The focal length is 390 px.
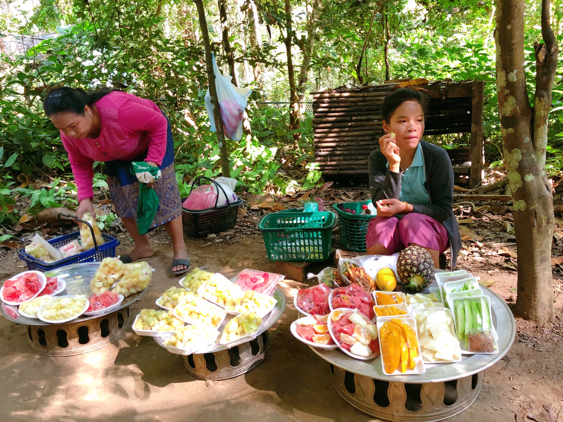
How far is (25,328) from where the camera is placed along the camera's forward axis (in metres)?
3.09

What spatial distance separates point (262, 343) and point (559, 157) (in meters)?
4.53

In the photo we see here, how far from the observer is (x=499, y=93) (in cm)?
246

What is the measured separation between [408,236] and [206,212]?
101 inches

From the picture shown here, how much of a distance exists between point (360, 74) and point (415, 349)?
23.5 ft

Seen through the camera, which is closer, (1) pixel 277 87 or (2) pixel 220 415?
(2) pixel 220 415

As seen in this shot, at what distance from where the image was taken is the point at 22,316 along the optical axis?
2615 mm

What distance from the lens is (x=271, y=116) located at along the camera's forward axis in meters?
10.4

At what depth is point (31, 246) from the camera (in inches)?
134

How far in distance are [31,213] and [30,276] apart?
8.72 feet

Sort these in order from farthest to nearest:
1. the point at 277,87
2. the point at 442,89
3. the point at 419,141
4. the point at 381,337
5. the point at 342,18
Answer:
1. the point at 277,87
2. the point at 342,18
3. the point at 442,89
4. the point at 419,141
5. the point at 381,337

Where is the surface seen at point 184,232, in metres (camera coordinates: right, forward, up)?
(-1.23, 4.95, -0.27)

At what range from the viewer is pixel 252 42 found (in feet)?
27.5

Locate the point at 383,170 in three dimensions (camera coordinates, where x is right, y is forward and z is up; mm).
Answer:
(818, 3109, 321)

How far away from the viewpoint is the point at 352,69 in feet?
28.0

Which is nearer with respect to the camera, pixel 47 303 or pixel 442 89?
pixel 47 303

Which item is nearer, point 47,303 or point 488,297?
point 488,297

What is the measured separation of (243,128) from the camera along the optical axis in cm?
645

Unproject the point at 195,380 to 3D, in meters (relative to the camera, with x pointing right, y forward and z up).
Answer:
(-0.52, 2.37, -1.04)

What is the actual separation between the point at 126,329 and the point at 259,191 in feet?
10.9

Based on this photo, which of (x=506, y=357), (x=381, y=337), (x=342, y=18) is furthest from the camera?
(x=342, y=18)

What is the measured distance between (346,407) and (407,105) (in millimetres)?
1966

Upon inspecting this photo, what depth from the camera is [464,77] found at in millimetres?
6105
